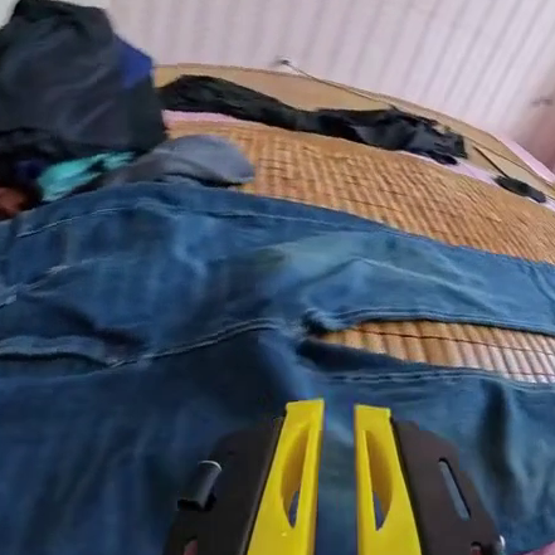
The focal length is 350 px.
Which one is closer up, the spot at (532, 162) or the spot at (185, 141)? the spot at (185, 141)
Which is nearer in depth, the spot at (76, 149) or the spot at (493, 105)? the spot at (76, 149)
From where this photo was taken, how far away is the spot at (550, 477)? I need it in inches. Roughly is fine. 9 in
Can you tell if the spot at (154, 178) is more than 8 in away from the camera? yes
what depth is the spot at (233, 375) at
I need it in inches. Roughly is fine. 10 in
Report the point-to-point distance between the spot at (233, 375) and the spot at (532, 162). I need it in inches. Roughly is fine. 68 in
